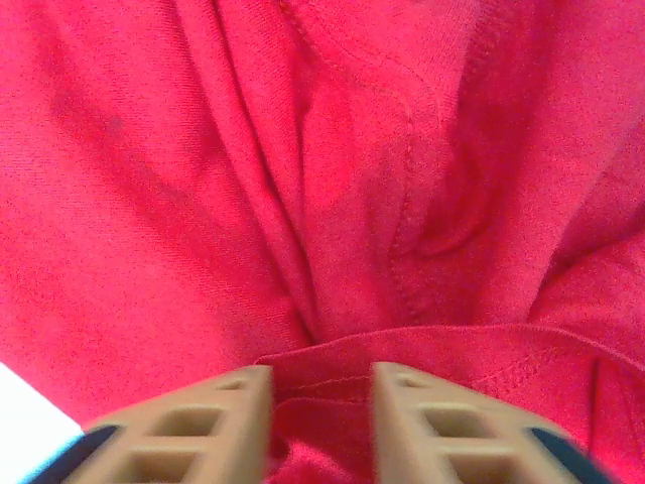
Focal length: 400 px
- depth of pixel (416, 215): 9.1 centimeters
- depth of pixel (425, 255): 9.6 centimeters
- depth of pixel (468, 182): 9.4 centimeters
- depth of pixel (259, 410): 7.6 centimeters
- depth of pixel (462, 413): 7.1 centimeters
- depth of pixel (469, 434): 7.2 centimeters
